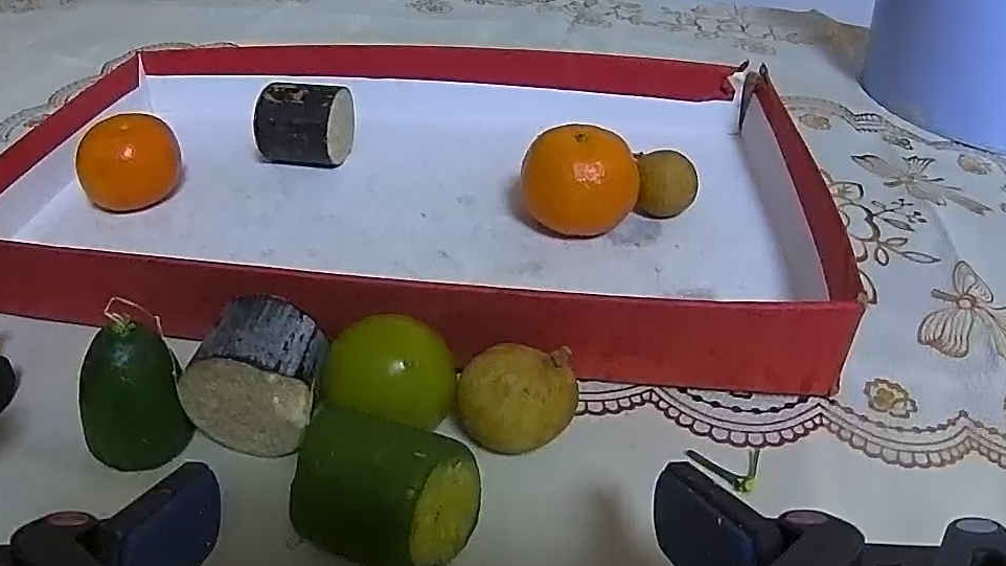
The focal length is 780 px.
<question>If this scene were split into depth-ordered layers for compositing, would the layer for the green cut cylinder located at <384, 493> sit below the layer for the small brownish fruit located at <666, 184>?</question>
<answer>no</answer>
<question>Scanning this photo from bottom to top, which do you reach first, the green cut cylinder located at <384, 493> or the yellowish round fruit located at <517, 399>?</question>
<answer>the green cut cylinder</answer>
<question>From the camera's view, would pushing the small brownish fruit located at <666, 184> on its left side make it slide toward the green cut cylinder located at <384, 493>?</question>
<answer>no</answer>
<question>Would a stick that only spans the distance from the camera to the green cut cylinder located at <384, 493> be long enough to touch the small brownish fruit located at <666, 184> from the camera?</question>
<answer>no</answer>
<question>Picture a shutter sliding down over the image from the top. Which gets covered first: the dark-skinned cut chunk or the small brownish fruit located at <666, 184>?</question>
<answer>the small brownish fruit</answer>
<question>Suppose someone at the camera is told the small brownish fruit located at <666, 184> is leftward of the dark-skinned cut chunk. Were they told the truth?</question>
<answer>no</answer>
